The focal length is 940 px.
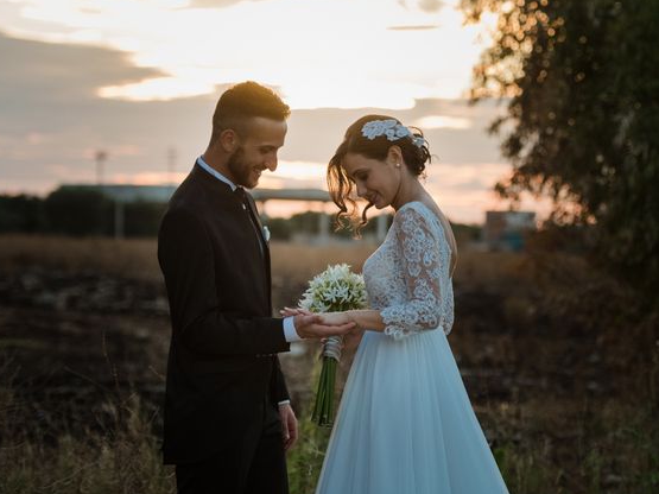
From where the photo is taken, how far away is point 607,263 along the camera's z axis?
1088 centimetres

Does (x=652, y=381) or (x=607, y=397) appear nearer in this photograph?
(x=652, y=381)

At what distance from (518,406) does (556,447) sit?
77cm

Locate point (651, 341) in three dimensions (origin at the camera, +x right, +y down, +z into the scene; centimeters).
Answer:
(373, 109, 1088)

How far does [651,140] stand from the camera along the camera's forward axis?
981 cm

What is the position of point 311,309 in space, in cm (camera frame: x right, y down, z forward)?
(-8, 29, 434)

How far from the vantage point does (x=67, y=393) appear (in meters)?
11.6

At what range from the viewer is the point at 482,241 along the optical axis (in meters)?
39.3

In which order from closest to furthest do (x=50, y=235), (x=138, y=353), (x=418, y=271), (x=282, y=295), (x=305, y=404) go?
(x=418, y=271) < (x=305, y=404) < (x=138, y=353) < (x=282, y=295) < (x=50, y=235)

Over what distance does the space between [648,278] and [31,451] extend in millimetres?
6934

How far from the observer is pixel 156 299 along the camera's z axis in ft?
83.3

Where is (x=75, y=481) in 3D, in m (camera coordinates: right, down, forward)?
(-1.60, 1.48, 5.99)

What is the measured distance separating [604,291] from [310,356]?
18.0 ft

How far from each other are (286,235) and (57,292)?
3435 cm

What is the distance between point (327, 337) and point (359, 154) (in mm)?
835

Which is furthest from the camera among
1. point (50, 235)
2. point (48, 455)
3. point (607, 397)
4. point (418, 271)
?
point (50, 235)

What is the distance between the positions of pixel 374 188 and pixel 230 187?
26.5 inches

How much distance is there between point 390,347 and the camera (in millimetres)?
4335

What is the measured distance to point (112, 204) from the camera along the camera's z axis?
193 feet

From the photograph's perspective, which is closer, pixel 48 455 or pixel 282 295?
pixel 48 455

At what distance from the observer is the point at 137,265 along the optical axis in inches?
1337

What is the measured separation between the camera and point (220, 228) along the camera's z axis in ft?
12.6
